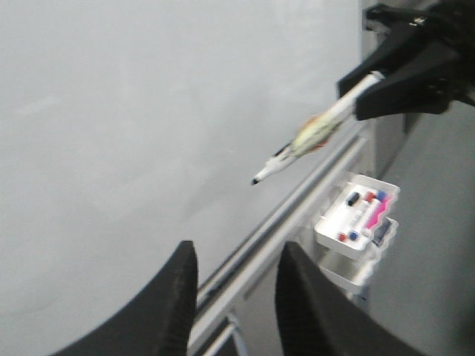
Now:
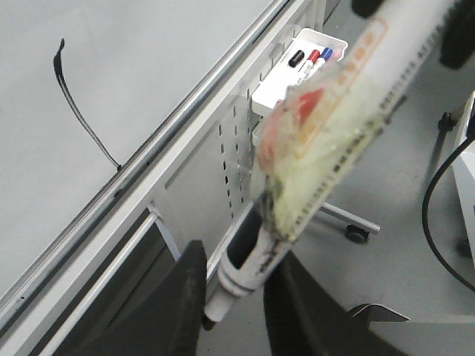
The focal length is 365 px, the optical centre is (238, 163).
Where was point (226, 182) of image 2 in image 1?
hidden
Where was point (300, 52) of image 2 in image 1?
[355, 193]
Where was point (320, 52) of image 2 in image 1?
[373, 193]
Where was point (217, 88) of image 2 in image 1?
[287, 217]
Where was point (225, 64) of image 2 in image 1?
[292, 199]
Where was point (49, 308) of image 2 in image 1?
out of view
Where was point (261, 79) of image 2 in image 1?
[322, 214]
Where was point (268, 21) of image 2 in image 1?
[325, 169]
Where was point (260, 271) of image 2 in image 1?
moved
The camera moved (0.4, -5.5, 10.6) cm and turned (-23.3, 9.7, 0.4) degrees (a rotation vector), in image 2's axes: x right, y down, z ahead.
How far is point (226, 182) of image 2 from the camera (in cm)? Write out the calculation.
Same point in image 1: hidden, so can't triangulate
Depth by eye ≈ 61.8 cm
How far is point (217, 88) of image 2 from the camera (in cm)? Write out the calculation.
Same point in image 1: (287, 217)
Lens distortion: small
With the camera's turn undone = (287, 217) rotated by (23.3, -9.7, -0.4) degrees = (224, 66)
Parallax in y = 66 - 88 = -22 px
Pixels from centre = 66 - 163 = -97 px
Depth = (focal length · move down - pixels from centre · move ahead) / parallax = (365 · (-5.5) - (-97) · 10.6) / (-22) = (-2007.5 - (-1028.2)) / (-22) = -979.3 / (-22) = 44.5 cm
